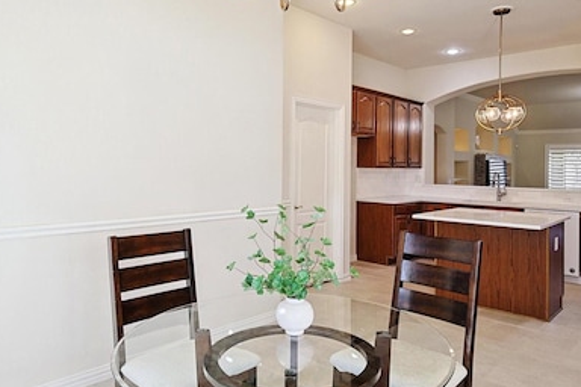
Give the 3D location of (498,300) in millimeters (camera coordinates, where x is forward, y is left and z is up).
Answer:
(4304, -1917, -973)

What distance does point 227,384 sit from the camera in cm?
156

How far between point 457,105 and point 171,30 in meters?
7.82

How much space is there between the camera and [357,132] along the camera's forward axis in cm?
598

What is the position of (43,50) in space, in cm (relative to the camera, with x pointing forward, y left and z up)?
(256, 140, 81)

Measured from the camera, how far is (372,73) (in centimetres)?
658

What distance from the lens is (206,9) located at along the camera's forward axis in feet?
10.9

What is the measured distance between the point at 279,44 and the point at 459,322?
2750mm

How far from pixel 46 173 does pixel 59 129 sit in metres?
0.26

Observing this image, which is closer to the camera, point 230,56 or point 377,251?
point 230,56

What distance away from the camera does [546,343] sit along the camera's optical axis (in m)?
3.53

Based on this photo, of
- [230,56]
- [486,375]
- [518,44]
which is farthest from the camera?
[518,44]

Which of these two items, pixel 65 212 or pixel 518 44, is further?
pixel 518 44

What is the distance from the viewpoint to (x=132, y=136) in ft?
9.73

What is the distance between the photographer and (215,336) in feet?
6.52

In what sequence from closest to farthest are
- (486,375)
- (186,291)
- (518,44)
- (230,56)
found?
(186,291), (486,375), (230,56), (518,44)

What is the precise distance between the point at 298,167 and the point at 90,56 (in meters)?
2.57

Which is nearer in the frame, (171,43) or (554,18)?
(171,43)

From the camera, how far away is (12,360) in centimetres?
257

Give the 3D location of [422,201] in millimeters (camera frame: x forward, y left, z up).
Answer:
(6861, -1970, -111)

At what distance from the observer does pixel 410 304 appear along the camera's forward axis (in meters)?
2.25

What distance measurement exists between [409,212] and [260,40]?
370 centimetres

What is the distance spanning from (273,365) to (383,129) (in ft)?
17.0
